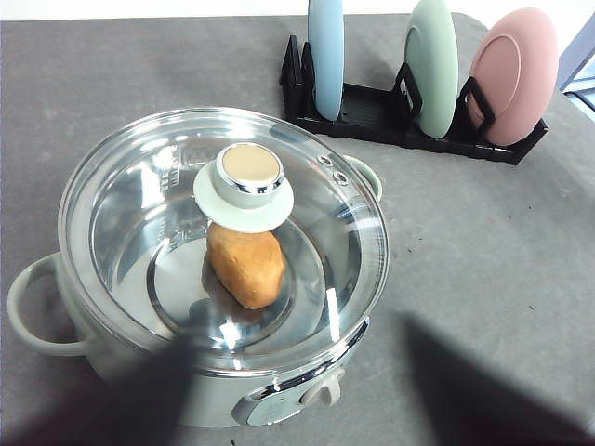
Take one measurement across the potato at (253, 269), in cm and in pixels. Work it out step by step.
True size ≈ 6.7 cm
Edge pixels: (210, 262), (283, 274)
Size in pixels = √((283 - 210)² + (274 - 262)²) = 74 px
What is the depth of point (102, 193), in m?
0.32
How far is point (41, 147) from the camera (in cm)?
48.7
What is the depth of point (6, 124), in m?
0.49
